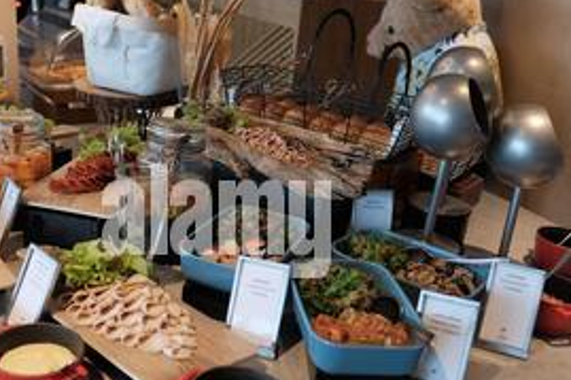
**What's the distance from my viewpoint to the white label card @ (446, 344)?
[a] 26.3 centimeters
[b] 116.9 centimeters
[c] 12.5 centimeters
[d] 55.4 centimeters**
[b]

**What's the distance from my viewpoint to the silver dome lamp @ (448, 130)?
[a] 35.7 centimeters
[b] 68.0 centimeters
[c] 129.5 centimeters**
[c]

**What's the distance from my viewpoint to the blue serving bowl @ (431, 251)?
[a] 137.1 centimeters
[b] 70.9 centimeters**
[a]

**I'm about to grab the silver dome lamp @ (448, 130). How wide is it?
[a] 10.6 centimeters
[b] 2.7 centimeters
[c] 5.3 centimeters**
[a]

